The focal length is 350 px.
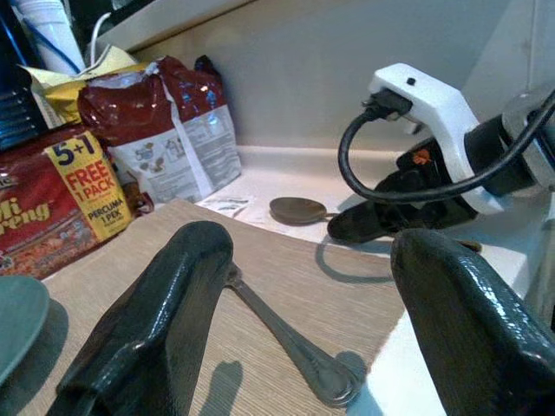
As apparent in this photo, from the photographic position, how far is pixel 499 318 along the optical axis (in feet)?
0.200

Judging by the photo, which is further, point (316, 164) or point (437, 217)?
point (316, 164)

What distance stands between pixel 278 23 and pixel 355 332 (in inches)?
12.44

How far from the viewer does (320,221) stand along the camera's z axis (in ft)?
1.084

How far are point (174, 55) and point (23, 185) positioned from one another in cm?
28.6

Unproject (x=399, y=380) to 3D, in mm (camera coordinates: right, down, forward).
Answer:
(59, 84, 170)

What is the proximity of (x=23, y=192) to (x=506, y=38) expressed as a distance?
1.418ft

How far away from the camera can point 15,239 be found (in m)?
0.343

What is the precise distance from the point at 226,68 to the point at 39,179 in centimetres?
25.6

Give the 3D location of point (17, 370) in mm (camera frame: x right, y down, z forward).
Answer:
(-178, 110, 240)

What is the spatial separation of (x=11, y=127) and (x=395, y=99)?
53.2 cm

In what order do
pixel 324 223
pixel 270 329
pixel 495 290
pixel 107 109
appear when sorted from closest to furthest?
pixel 495 290
pixel 270 329
pixel 324 223
pixel 107 109

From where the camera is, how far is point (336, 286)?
0.239 m

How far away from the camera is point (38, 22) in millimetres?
511

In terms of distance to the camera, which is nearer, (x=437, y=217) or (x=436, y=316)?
(x=436, y=316)

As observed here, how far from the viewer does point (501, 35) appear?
9.44 inches

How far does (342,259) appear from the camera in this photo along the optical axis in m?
0.264

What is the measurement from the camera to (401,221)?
237 millimetres

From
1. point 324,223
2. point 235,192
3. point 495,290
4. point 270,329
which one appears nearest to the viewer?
point 495,290

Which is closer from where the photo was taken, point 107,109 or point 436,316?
point 436,316

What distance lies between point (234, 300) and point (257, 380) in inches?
2.82

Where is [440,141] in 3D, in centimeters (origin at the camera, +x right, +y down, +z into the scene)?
(9.9, -4.2, 21.6)

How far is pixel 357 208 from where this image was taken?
10.40 inches
